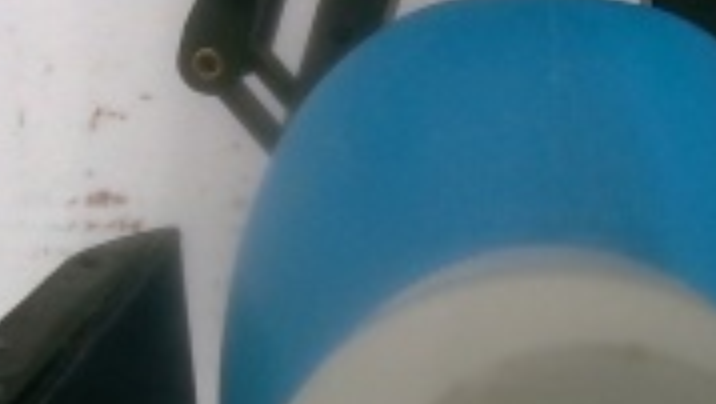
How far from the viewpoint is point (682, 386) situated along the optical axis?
6.5 centimetres

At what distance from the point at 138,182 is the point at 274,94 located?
22.1 cm

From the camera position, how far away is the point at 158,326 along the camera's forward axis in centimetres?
9.9

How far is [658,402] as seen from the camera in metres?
0.065

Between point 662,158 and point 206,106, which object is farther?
point 206,106

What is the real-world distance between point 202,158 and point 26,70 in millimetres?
80

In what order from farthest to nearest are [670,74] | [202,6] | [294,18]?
[294,18], [202,6], [670,74]

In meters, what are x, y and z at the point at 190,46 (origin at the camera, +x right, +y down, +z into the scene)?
(-0.026, -0.024, 0.137)

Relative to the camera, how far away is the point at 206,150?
0.352 metres

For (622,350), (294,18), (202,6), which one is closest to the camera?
(622,350)

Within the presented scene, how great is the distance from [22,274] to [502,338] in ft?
1.066

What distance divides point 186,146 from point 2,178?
0.076 metres

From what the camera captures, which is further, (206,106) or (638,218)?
(206,106)

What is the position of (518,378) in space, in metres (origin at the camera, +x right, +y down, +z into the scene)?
(0.012, 0.014, 0.066)

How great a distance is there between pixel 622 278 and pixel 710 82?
33mm

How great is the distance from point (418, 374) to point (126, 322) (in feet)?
0.117

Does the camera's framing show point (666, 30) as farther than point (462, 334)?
Yes

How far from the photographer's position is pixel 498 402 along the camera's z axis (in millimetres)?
66

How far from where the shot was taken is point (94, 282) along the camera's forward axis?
0.093 m

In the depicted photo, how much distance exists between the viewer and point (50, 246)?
35.7 cm

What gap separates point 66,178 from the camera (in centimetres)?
35.7

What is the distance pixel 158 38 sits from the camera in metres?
0.356

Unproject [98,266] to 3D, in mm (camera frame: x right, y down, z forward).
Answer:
(-28, 7, 98)
